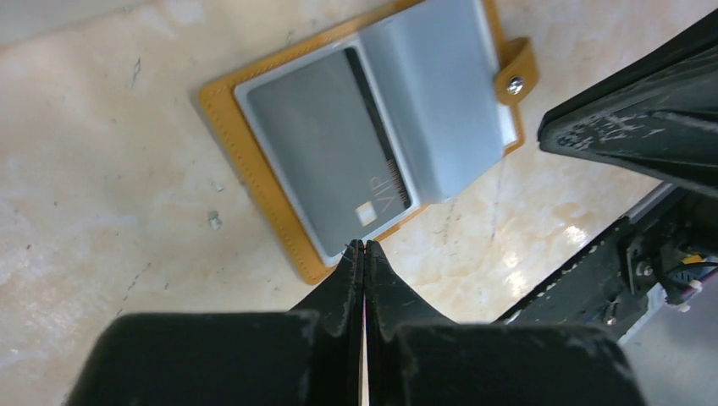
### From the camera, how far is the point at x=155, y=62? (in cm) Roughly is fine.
14 cm

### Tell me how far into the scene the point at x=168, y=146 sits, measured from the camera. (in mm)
146 mm

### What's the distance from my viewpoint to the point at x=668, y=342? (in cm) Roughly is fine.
40 cm

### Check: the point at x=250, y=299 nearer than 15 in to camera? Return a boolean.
True

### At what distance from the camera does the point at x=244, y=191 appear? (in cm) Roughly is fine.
16 cm

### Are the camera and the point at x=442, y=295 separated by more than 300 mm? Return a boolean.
False

